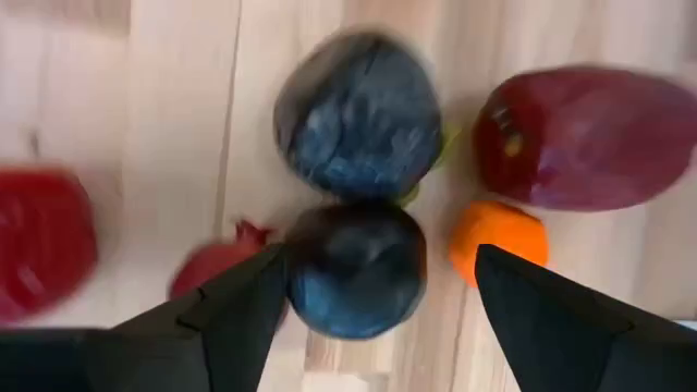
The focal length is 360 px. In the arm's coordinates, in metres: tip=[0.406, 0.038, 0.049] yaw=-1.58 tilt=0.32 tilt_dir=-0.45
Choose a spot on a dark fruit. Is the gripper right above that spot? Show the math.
Dark fruit: pixel (354, 267)
Spot straight below the gripper: (376, 253)
Offset right in the image ≈ -0.008 m
Offset up in the image ≈ -0.005 m
Image right, in the arm's axes = (cos(yaw), sin(yaw)) = (cos(-1.58), sin(-1.58)) = (-0.009, -1.000)
Image up, in the arm's axes = (-sin(yaw), cos(yaw)) = (1.000, -0.009)
Move = offset right × image right + offset up × image up = -0.008 × (-0.009, -1.000) + (-0.005) × (1.000, -0.009) = (-0.005, 0.008) m
Goal = tip + move = (0.406, 0.038) + (-0.005, 0.008) = (0.401, 0.046) m
Length of the move = √((-0.005)² + 0.008²) = 0.009 m
Lined up (within 0.02 m)? 0.009 < 0.02, so yes
